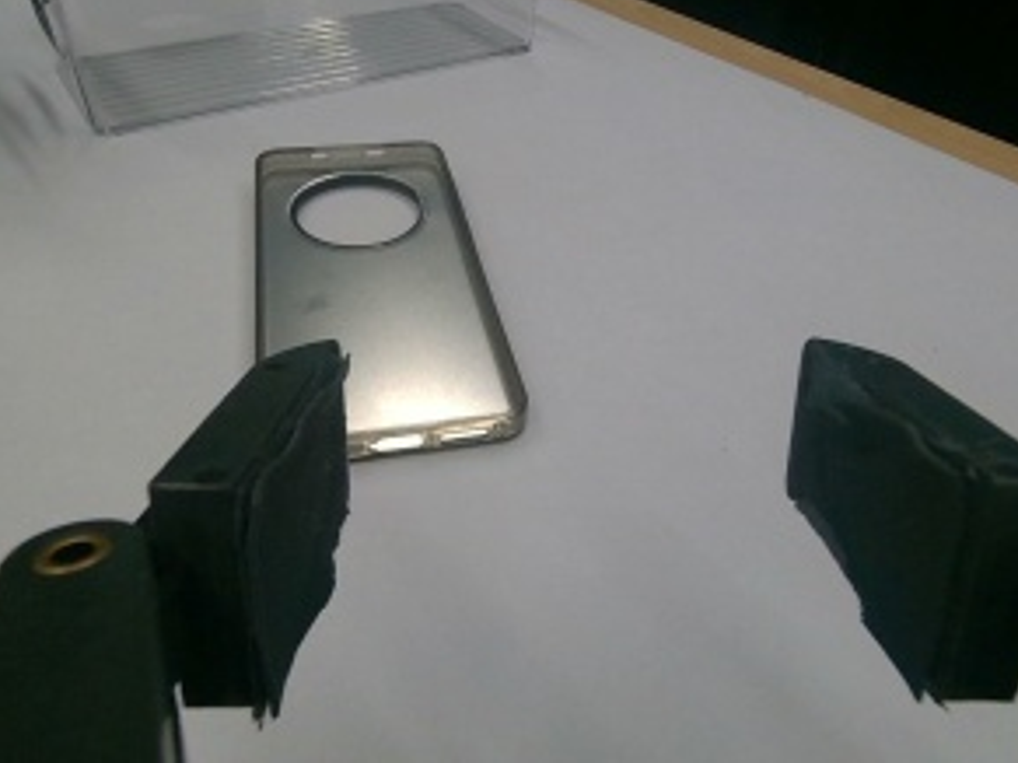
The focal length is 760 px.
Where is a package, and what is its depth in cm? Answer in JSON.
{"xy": [274, 5], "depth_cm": 36.2}
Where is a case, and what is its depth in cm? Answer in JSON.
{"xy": [369, 299], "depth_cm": 27.2}
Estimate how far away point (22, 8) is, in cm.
46.4
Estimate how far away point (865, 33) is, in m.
1.443
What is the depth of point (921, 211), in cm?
34.3
